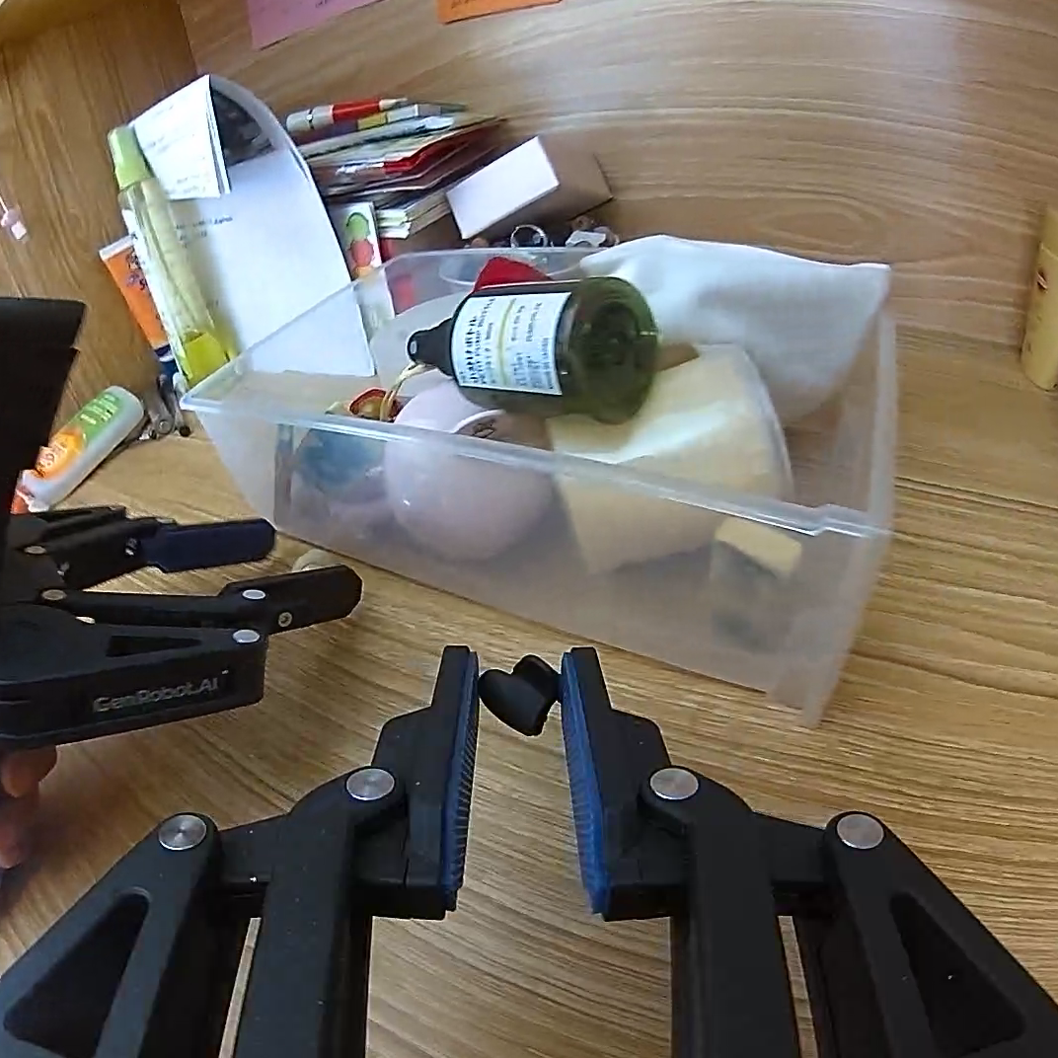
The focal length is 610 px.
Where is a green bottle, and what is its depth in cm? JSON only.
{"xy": [547, 349], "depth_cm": 15.3}
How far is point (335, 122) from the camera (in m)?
0.350
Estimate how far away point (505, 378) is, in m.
0.168
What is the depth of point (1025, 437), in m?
0.220
